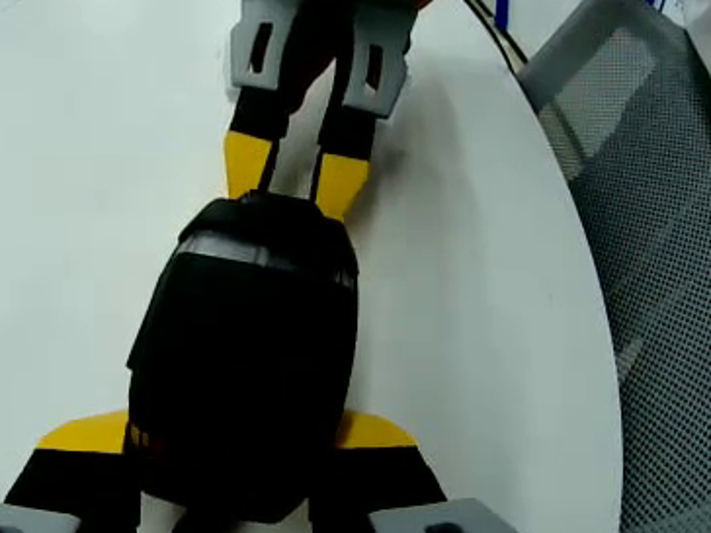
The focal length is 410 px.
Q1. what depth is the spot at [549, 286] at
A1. 217 millimeters.

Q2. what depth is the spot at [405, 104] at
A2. 282 millimeters.

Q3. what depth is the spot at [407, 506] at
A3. 75 millimeters.

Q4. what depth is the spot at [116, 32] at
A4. 270 millimeters.

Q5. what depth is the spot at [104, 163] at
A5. 186 millimeters.

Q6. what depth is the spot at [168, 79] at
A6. 240 millimeters.

